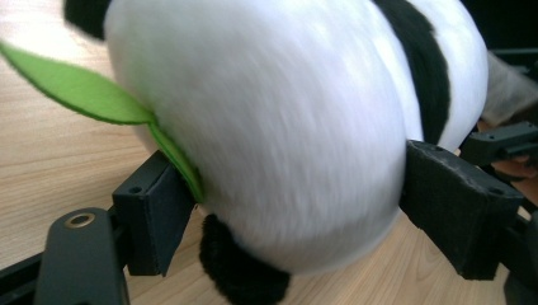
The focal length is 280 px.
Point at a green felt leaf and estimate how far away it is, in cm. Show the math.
Location: (177, 155)
Endpoints: (153, 123), (202, 194)
Size in the image = √((202 - 153)² + (194 - 123)²) = 86 px
Physical size ≈ 2.6 cm
Depth = focal length · physical size / size in the image = 280 · 2.6 / 86 = 8.5 cm
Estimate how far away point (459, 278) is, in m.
0.263
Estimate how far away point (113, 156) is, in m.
0.180
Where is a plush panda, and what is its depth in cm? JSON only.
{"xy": [289, 88], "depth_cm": 6.7}
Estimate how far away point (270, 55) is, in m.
0.066
